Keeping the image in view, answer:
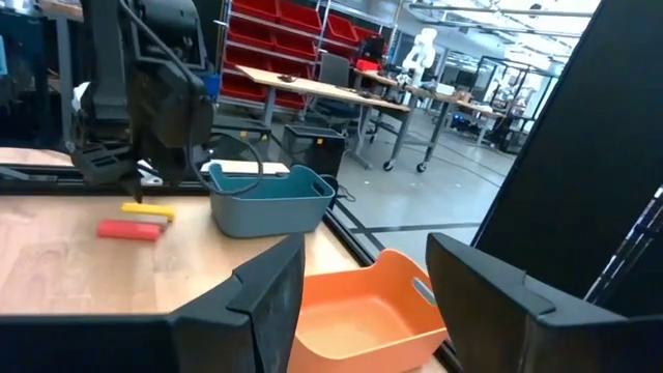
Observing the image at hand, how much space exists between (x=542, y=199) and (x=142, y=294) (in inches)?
52.98

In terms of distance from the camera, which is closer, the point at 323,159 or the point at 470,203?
the point at 323,159

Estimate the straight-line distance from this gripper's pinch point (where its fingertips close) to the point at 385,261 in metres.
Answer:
0.37

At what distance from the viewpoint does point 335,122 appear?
161.71 inches

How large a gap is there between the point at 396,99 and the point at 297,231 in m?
3.52

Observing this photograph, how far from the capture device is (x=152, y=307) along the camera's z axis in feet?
1.23

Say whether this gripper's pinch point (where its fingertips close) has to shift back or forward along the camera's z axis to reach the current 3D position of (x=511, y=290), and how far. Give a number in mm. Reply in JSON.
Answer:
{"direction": "back", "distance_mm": 42}

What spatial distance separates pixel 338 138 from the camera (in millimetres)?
2706

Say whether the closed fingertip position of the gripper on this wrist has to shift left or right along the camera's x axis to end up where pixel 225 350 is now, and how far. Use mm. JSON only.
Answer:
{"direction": "left", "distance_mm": 27}

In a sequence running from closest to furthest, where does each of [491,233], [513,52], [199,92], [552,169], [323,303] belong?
[199,92] → [323,303] → [552,169] → [491,233] → [513,52]

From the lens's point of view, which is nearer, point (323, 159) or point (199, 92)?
point (199, 92)

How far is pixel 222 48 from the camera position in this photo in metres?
3.54

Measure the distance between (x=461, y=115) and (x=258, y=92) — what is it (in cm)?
396.1

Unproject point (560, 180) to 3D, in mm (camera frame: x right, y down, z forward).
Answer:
(824, -27, 1203)

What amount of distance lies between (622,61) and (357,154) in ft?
9.65

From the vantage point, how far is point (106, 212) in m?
0.51

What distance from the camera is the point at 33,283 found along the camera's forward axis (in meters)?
0.36

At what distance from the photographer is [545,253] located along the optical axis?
4.018ft

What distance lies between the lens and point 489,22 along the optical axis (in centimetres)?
512.7

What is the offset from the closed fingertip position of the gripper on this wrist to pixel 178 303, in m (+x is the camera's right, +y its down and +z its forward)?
(-0.192, 0.116, 0.280)

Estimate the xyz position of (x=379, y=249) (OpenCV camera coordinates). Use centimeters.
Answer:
(31.2, 41.1, 226.7)

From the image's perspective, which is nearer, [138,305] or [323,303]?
[138,305]

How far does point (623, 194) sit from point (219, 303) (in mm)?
1310

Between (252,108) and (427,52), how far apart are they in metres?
2.06

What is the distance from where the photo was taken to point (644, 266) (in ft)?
3.13

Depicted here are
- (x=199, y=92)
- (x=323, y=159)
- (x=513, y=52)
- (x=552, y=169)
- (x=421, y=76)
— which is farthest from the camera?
(x=513, y=52)

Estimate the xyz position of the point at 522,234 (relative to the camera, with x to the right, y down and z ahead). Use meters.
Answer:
(0.753, 0.185, 1.326)
